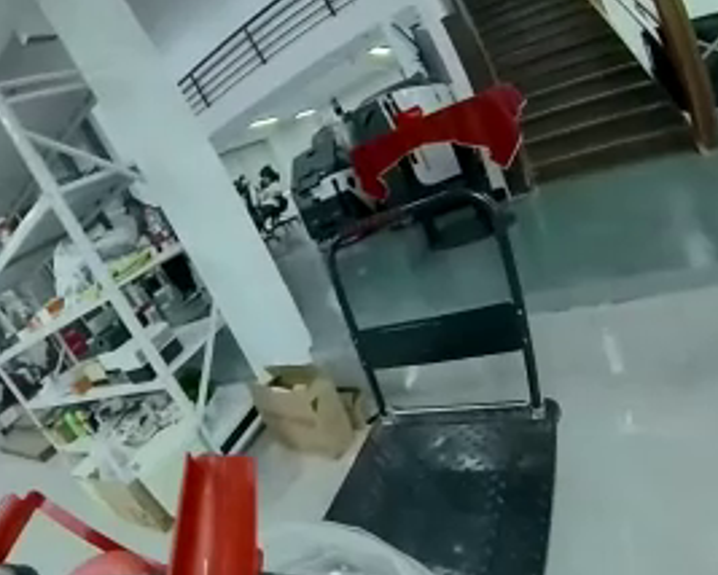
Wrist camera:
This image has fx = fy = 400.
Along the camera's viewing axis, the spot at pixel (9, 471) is 9 feet out.
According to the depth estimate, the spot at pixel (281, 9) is 21 feet from the camera.
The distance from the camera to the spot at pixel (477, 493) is 3 feet.
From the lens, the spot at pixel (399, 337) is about 4 feet away.
